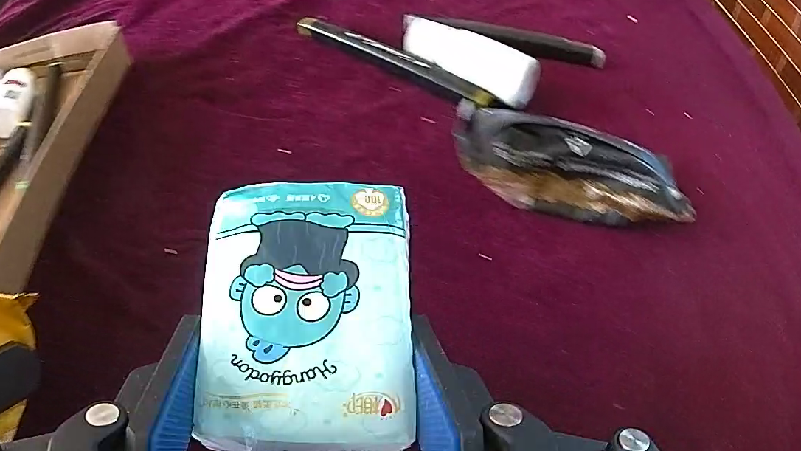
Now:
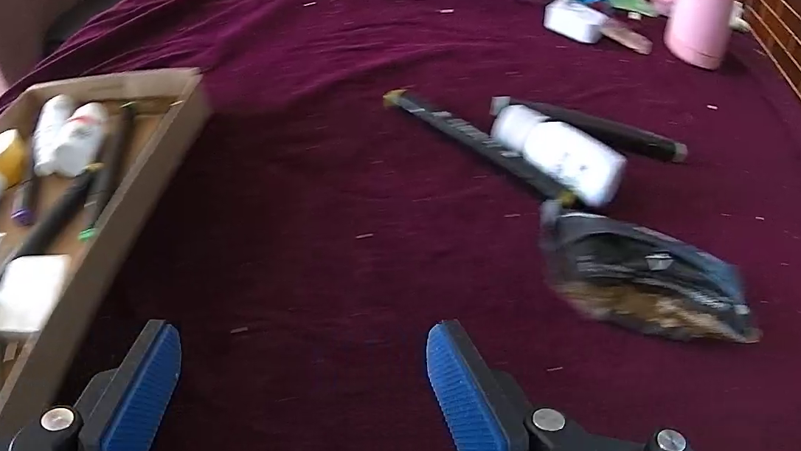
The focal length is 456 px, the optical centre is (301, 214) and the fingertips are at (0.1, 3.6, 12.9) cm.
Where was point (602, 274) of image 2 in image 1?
[522, 161]
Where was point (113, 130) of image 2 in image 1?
[41, 90]
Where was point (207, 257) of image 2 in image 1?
[134, 191]
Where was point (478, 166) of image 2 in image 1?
[392, 79]
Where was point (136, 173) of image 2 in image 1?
[61, 122]
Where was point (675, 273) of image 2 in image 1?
[598, 158]
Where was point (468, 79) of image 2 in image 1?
[381, 4]
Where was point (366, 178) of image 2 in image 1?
[282, 101]
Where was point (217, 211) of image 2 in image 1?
[142, 148]
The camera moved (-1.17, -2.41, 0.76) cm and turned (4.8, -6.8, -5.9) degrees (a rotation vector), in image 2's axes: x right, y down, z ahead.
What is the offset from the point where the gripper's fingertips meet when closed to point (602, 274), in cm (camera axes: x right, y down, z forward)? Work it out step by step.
Match in image 1: (522, 161)
Lens distortion: too large to triangulate
Depth ≈ 16.8 cm
Right of the camera ≈ 13.4 cm
Down from the camera ≈ 2.7 cm
Offset = (right, down, depth) - fingertips = (13.4, 2.7, 16.8) - (0.1, 3.6, 12.9) = (13.3, -0.9, 3.9) cm
Between the fingers? no
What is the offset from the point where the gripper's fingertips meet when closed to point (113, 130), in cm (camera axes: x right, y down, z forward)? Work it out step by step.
Match in image 1: (41, 90)
Lens distortion: too large to triangulate
Depth ≈ 32.8 cm
Right of the camera ≈ -14.5 cm
Down from the camera ≈ -6.5 cm
Offset = (right, down, depth) - fingertips = (-14.5, -6.5, 32.8) - (0.1, 3.6, 12.9) = (-14.6, -10.1, 19.9) cm
Between the fingers? no
